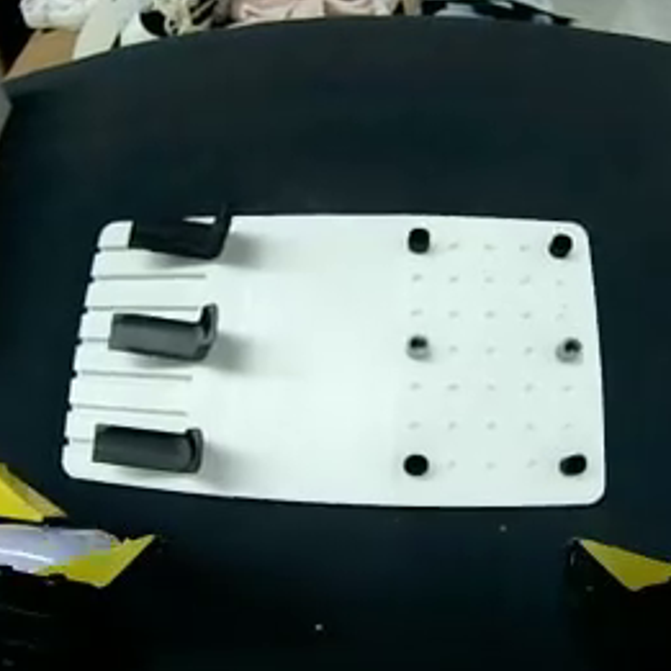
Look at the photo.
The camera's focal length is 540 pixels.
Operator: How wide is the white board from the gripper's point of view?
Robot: The white board is approximately 0.158 m in width.
